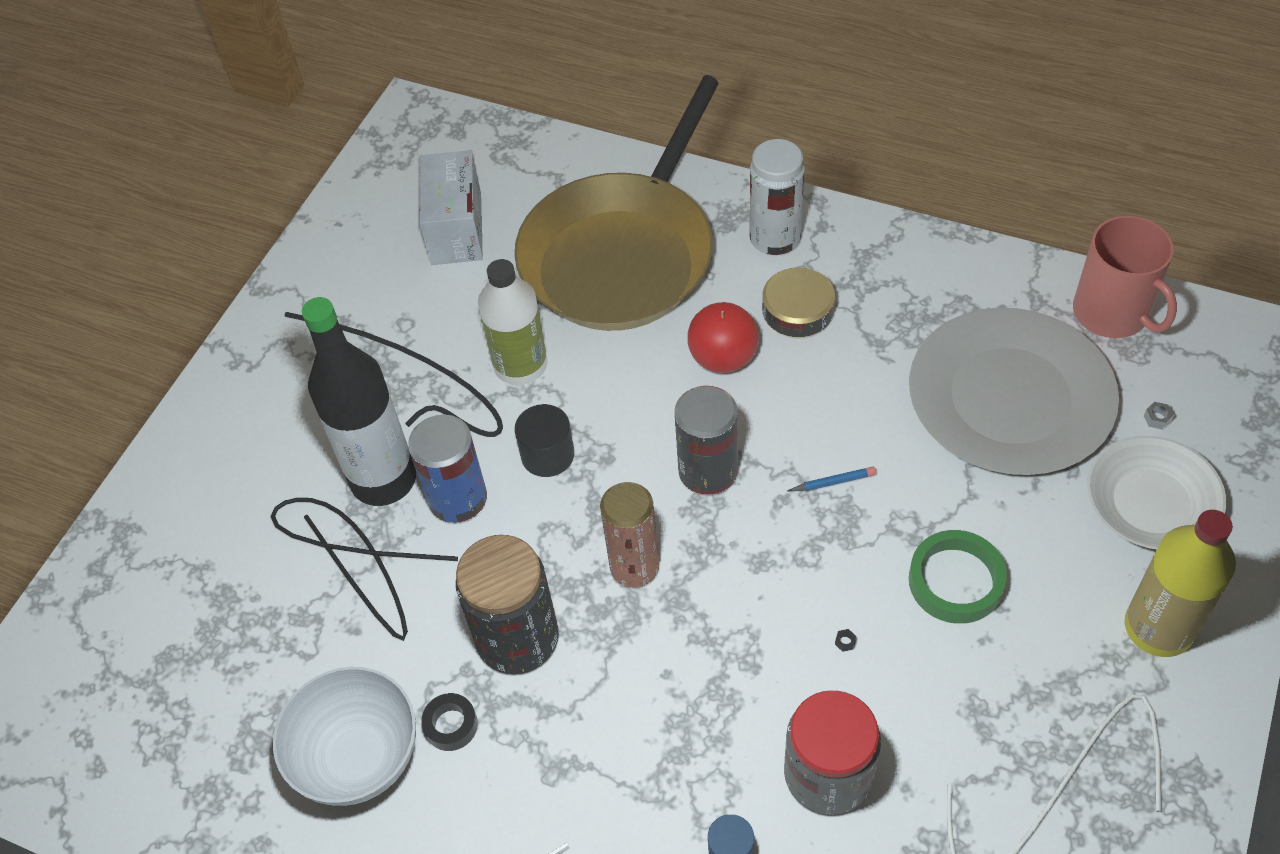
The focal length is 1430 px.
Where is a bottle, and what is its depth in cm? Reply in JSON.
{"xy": [357, 412], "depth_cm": 144.2}
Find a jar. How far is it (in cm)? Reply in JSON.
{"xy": [831, 752], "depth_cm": 128.5}
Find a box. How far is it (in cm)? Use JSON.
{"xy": [450, 207], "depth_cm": 172.8}
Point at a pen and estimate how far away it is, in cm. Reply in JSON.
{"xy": [835, 479], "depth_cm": 156.1}
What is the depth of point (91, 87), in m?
2.918
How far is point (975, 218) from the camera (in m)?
2.582
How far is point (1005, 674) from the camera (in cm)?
143.3
